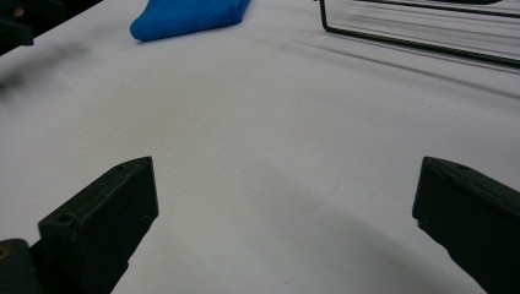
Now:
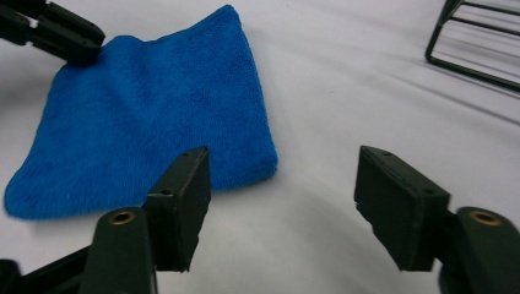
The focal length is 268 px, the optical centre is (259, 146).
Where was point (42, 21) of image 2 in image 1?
moved
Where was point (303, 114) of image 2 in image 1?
[233, 73]
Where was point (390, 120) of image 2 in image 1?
[289, 69]
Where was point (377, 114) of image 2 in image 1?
[281, 67]
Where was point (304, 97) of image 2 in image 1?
[237, 63]
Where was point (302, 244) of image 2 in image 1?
[213, 142]
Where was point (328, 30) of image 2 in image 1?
[265, 20]
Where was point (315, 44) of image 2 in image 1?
[254, 30]
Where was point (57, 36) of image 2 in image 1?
moved
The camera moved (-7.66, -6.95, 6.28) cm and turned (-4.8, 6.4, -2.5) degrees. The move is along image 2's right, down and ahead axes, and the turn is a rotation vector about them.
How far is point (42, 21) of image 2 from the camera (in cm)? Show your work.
Match in image 1: it moved, so can't triangulate
Depth by eye ≈ 19.4 cm
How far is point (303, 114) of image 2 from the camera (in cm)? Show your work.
Match in image 1: (233, 73)
Lens distortion: small
Corrected for the turn = (233, 73) rotated by (4.8, -6.4, 2.5) degrees = (205, 45)
Shift in x = 205 − 303 = -98 px
Pixels from centre = 205 − 259 = -54 px
Depth = (focal length × move right − pixels from centre × move ahead) / shift = (268 × (-7.66) − (-54) × 6.28) / (-98) = (-2052.88 − (-339.12)) / (-98) = -1713.76 / (-98) = 17.5 cm
